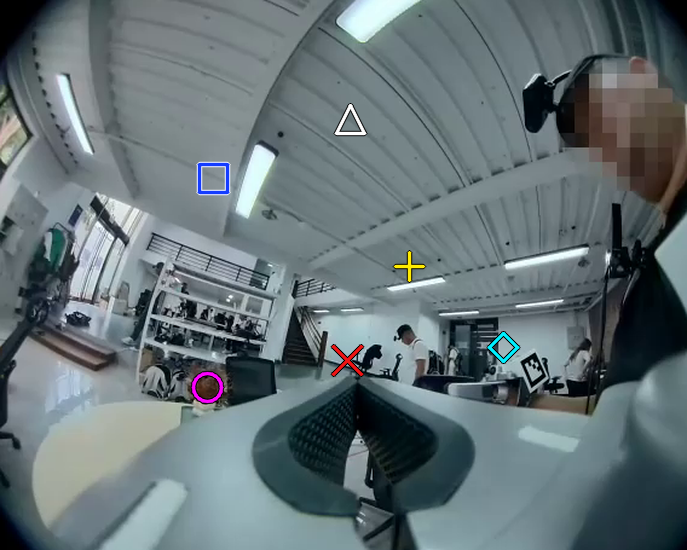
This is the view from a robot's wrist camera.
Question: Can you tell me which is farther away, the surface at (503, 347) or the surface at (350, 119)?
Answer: the surface at (503, 347)

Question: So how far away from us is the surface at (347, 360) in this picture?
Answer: 5.03 m

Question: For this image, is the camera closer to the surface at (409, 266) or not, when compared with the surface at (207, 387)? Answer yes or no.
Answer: no

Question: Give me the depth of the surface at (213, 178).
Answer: 2.02 m

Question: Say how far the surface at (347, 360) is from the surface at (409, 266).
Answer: 3.32 m

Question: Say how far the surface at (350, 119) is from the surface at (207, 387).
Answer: 2.03 m

